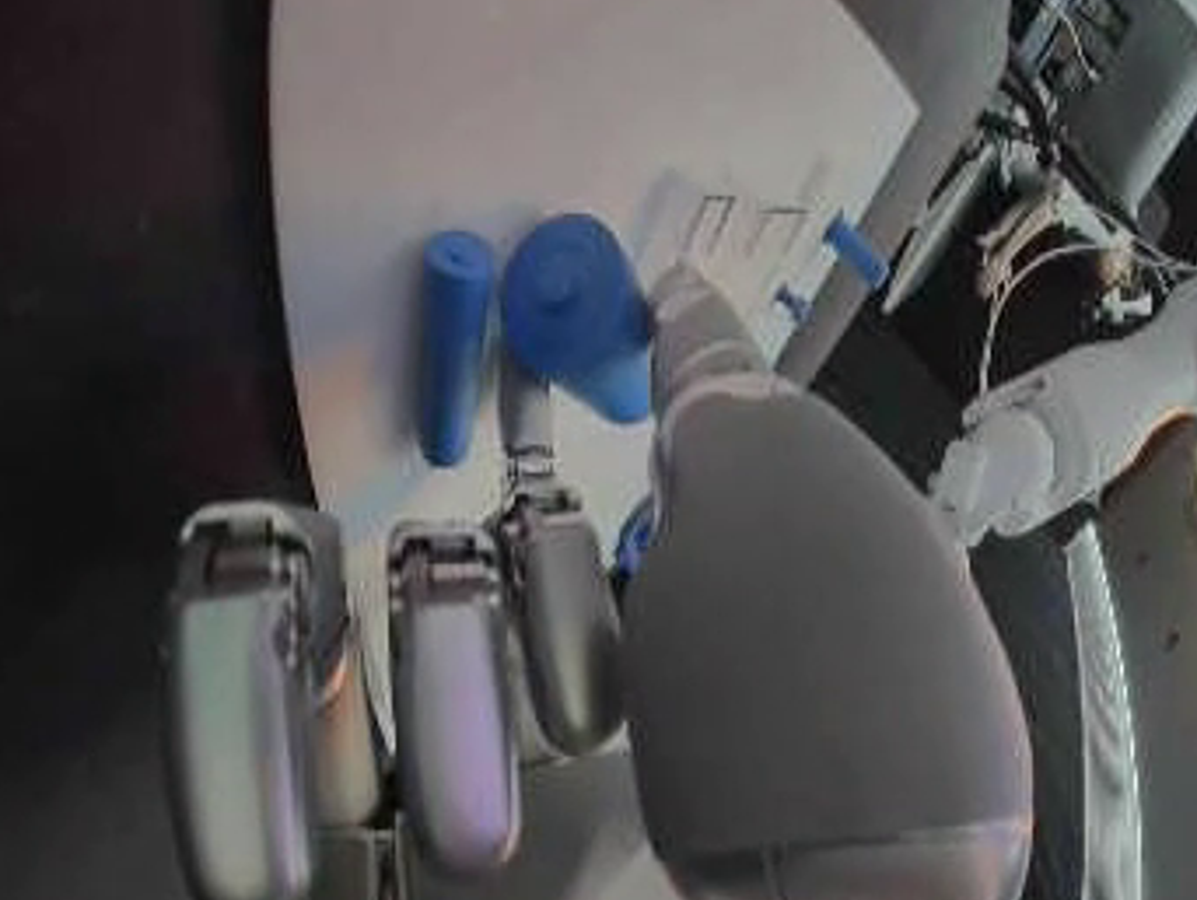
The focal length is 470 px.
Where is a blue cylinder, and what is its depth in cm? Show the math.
Position in the image: (453, 337)
Opposite edges: (455, 232), (455, 464)
Size in the image = 464 - 232 = 232 px
Actual size ≈ 4.7 cm
Depth = focal length * actual size / size in the image = 470 * 4.7 / 232 = 9.5 cm
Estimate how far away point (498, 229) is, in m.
0.101
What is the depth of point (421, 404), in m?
0.104
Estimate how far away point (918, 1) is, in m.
0.166
